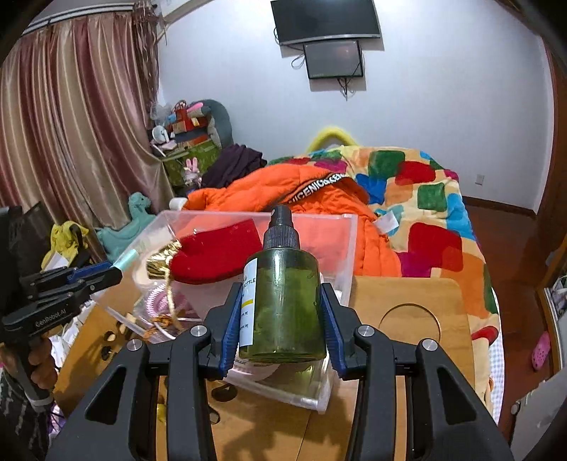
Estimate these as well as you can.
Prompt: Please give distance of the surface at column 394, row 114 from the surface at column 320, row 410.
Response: 1.72 m

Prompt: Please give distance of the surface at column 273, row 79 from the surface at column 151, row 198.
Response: 1.45 m

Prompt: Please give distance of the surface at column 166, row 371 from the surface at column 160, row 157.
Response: 2.01 m

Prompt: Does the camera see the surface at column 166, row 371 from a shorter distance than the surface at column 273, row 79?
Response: yes

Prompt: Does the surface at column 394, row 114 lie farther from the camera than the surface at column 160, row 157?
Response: no

